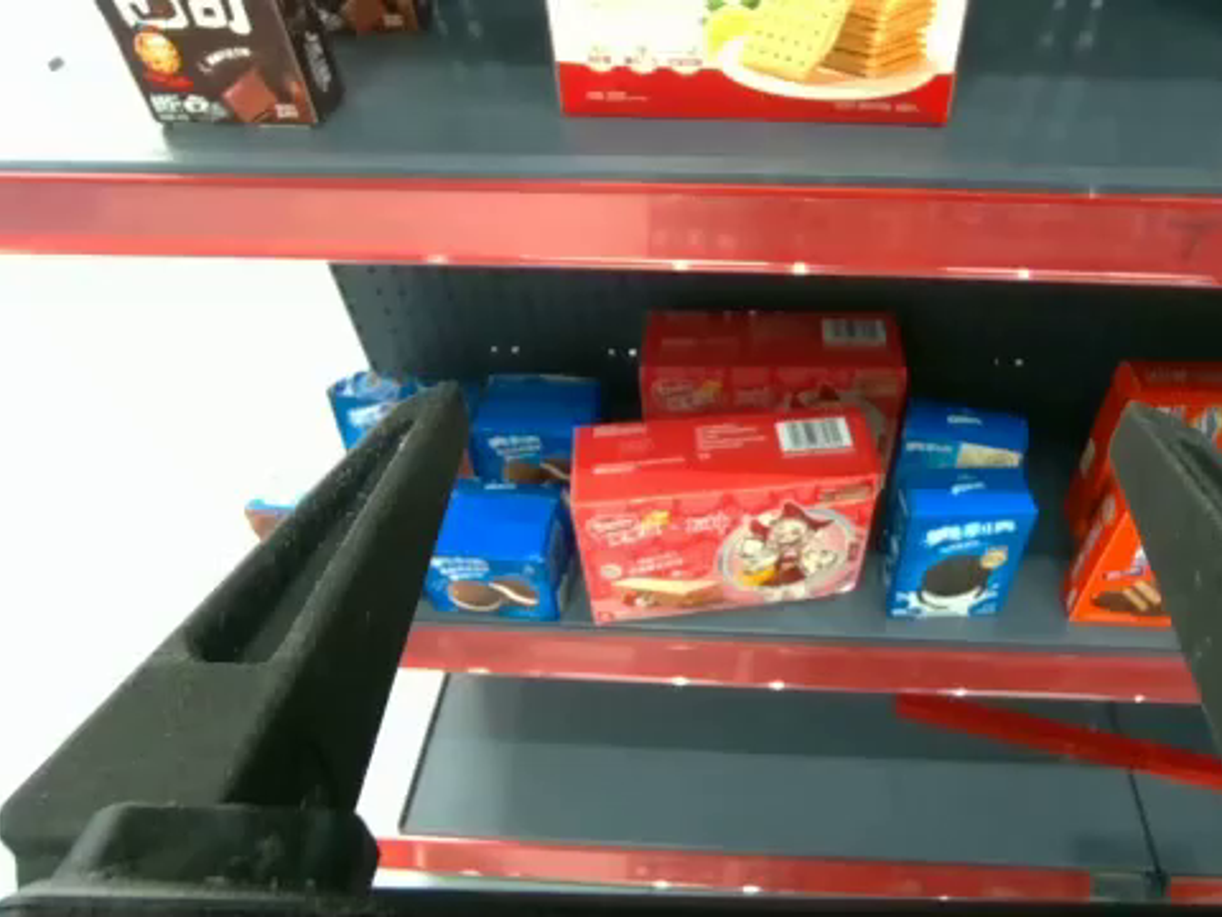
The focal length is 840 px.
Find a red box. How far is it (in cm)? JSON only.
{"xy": [719, 500], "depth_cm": 61.2}
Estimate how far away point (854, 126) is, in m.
0.427
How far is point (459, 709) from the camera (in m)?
1.068
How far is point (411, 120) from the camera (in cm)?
44.2
